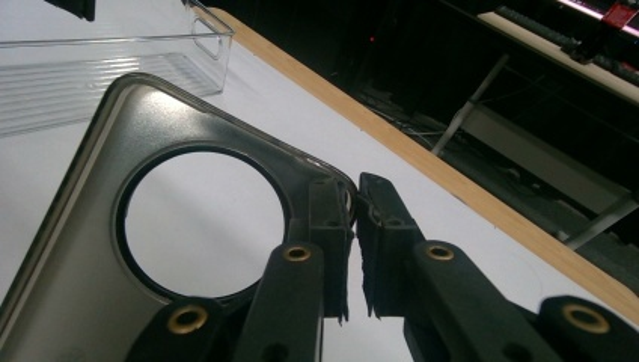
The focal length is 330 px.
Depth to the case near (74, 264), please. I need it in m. About 0.080 meters.
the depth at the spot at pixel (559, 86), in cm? About 151.6 centimeters.
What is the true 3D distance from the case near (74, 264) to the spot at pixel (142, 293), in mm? About 18 millimeters.
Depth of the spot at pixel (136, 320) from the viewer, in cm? About 8.7 centimeters.
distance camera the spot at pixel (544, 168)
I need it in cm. About 152.5 centimeters.
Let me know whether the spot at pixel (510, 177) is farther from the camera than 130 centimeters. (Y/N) Y.
